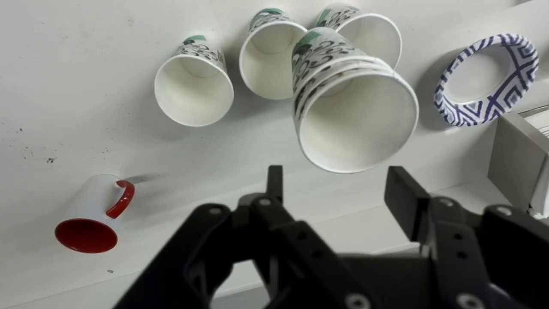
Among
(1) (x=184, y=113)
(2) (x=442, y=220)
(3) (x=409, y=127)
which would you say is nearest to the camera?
(2) (x=442, y=220)

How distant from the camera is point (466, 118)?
1.719ft

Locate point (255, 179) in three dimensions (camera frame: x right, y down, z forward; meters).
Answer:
(-0.040, 0.044, 0.596)

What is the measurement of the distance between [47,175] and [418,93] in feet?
2.104

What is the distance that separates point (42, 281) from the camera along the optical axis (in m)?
0.736

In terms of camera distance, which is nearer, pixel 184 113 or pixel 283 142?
pixel 184 113

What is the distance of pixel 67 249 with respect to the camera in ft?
2.199

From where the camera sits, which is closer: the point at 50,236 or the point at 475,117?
the point at 475,117

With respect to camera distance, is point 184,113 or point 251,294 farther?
point 251,294

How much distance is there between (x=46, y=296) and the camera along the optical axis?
77.6 cm

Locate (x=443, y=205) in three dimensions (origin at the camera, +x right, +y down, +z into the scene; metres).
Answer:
(0.064, 0.019, 0.122)

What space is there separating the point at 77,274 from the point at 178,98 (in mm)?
589

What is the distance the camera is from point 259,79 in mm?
387

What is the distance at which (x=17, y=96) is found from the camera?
45.1 centimetres

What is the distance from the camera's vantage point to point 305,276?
3.12 inches

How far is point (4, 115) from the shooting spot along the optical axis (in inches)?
18.39

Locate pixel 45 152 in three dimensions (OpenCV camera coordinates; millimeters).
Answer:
(-377, -5, 513)

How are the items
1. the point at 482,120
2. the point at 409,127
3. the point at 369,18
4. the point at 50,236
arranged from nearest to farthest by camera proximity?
1. the point at 409,127
2. the point at 369,18
3. the point at 482,120
4. the point at 50,236

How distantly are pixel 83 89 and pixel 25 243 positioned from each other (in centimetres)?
41.1

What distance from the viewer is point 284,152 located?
562mm

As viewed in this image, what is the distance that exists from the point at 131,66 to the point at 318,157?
32.6cm

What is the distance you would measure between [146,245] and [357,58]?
63.2cm

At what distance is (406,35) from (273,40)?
0.192 m
